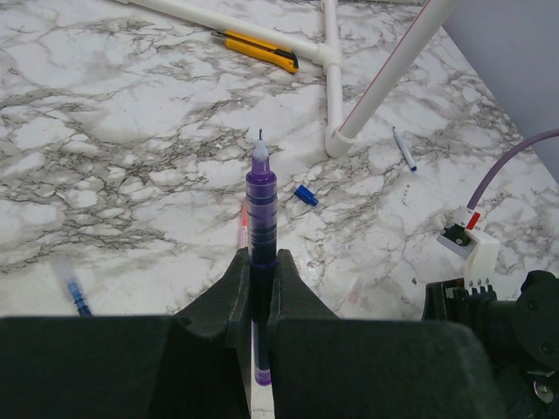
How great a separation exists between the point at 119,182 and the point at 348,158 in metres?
0.32

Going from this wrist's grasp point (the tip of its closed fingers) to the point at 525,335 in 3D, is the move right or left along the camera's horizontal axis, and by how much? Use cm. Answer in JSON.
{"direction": "right", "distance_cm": 16.8}

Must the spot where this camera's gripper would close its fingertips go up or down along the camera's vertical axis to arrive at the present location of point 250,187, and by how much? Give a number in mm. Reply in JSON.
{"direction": "up", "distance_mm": 27}

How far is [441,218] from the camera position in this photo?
1.745 ft

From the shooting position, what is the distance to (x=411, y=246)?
0.49 meters

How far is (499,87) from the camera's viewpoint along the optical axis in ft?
2.49

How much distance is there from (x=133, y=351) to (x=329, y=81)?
1.897 feet

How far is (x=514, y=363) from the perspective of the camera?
0.27m

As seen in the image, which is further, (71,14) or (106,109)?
(71,14)

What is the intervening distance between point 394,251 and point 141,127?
1.226 ft

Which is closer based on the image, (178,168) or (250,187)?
(250,187)

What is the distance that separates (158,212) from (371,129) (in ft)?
1.20

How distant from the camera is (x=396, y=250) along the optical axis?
47.6 cm

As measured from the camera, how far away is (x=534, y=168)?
0.68m

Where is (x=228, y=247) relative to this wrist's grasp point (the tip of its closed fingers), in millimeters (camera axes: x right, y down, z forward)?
(-56, 21, 251)

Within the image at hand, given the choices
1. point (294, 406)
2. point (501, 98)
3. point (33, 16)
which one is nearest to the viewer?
point (294, 406)

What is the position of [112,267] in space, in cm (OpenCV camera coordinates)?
(-17.5, 5.5, 35.0)

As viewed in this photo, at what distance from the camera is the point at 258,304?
122 millimetres

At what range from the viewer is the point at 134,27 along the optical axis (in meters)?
0.50

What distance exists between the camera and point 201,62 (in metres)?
0.51

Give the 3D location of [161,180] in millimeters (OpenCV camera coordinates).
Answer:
(-145, -40, 409)

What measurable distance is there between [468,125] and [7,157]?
2.416 feet

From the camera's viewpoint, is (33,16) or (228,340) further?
(33,16)

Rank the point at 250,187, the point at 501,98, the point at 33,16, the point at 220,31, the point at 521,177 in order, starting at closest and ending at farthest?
1. the point at 250,187
2. the point at 33,16
3. the point at 220,31
4. the point at 521,177
5. the point at 501,98

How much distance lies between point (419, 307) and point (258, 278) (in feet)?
1.29

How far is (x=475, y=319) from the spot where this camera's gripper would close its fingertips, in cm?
24.8

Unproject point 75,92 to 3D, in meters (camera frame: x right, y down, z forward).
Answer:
(-0.258, -0.151, 0.423)
